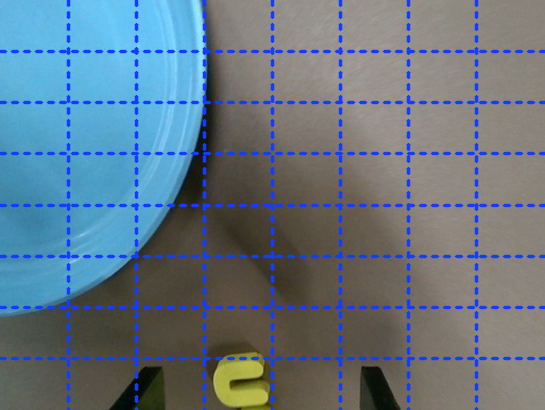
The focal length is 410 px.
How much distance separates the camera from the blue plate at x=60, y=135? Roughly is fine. 170 mm
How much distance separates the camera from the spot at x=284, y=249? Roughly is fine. 177 mm
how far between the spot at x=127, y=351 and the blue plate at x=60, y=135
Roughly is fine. 102 mm
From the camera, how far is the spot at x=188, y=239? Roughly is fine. 180 mm
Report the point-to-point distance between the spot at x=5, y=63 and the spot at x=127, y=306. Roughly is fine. 110 mm
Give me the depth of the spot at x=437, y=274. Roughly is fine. 172 mm
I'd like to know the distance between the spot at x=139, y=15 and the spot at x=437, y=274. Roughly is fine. 156 mm
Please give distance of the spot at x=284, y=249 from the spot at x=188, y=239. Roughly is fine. 42 mm
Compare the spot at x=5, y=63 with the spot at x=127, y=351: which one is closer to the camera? The spot at x=5, y=63
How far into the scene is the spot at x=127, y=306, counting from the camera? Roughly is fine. 189 mm
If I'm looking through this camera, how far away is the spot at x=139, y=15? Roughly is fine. 156 mm
